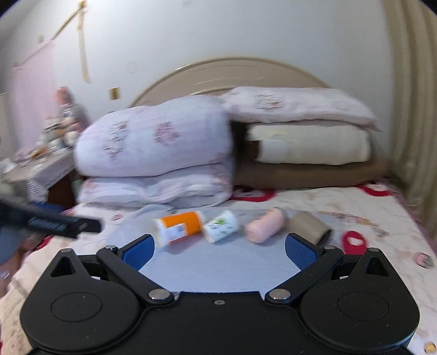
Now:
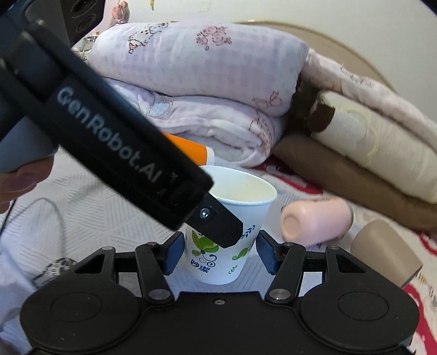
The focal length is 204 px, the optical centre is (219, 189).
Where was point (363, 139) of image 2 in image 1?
[288, 149]
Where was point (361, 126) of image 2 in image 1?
[283, 142]
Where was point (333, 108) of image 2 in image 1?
[259, 140]
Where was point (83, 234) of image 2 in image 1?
[168, 281]
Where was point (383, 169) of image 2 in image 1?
[311, 160]
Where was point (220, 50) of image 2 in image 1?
[175, 143]
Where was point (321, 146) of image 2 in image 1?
[264, 164]
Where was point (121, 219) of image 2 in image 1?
[179, 266]
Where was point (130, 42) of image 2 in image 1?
[109, 151]
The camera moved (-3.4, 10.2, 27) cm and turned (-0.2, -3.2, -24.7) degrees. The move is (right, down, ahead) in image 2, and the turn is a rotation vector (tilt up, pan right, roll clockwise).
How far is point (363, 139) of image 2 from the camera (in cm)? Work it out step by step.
Match in image 1: (288, 149)
Lens distortion: too large to triangulate
Depth by eye: about 38.8 cm
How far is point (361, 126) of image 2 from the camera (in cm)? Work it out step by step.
Match in image 1: (283, 142)
Lens distortion: too large to triangulate
Depth by eye: about 38.1 cm
